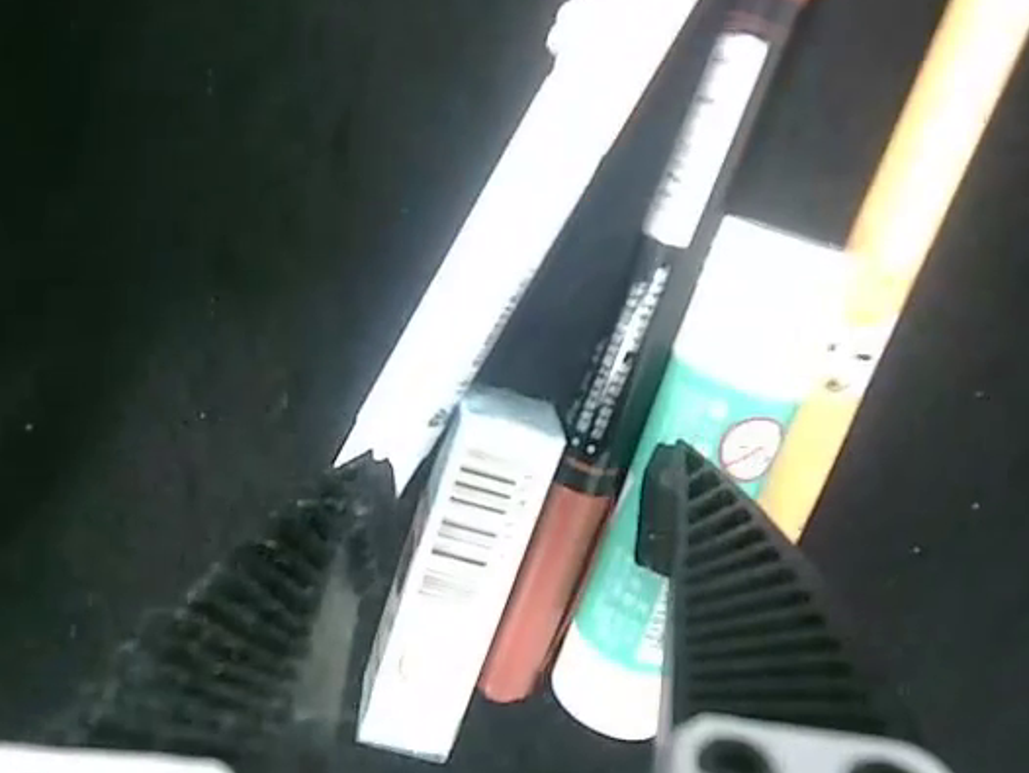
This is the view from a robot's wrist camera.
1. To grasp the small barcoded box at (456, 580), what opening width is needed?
Roughly 0.018m
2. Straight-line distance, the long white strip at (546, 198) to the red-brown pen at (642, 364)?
Roughly 0.030m
